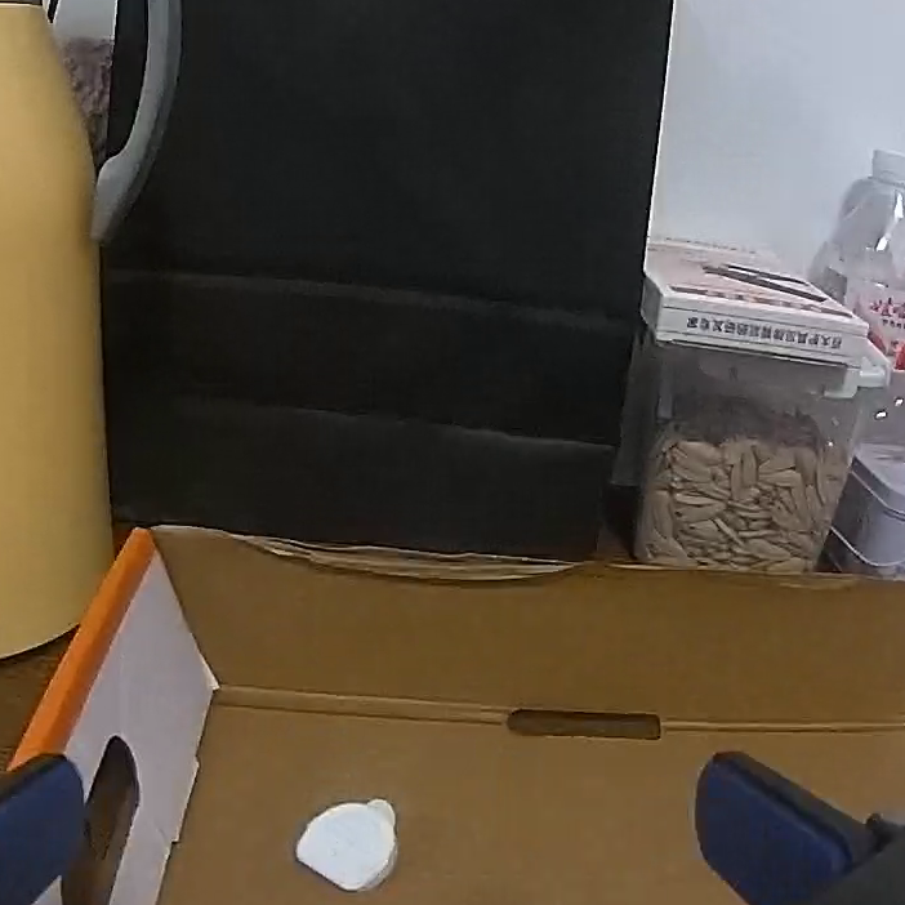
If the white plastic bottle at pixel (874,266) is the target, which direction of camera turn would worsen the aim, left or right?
Left.

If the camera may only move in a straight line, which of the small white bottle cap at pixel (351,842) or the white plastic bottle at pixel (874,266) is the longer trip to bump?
The white plastic bottle.

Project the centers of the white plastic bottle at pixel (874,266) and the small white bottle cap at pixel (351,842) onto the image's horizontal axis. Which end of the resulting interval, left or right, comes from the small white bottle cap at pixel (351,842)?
Left.

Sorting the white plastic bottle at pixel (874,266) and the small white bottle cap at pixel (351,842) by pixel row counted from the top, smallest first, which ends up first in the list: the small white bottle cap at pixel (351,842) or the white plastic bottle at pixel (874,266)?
The white plastic bottle.

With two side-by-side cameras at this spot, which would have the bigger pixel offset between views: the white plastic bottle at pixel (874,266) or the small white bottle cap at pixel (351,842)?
The small white bottle cap.

